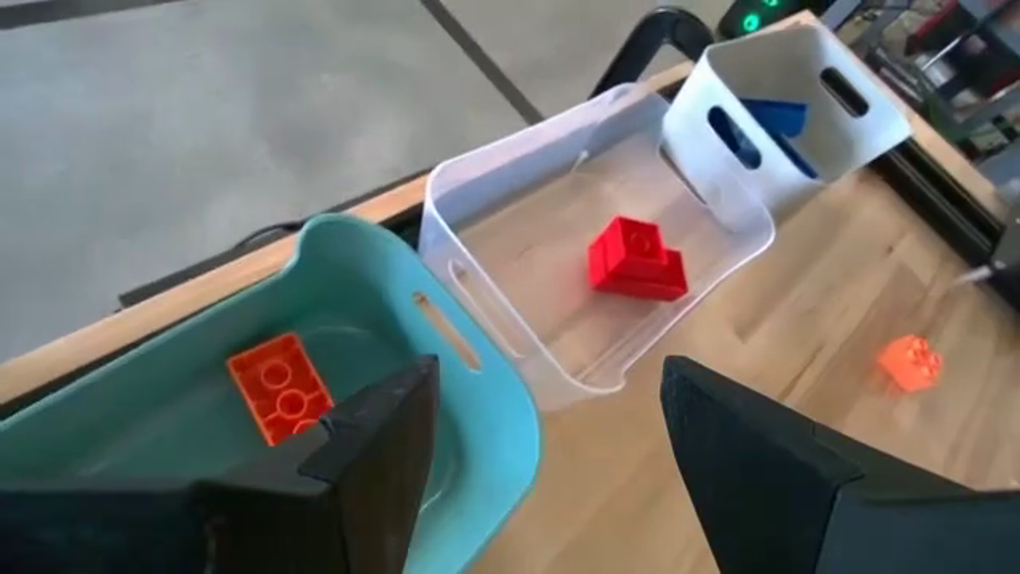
The depth of the red block @ (639, 260) is thirty-two centimetres.
The red block @ (639, 260) measures seven centimetres across.
The white bin is at a depth of forty-nine centimetres.
Measured point to point, the red block @ (639, 260) and the blue block @ (776, 118) are twenty-five centimetres apart.
The camera is separated from the blue block @ (776, 118) by forty-six centimetres.
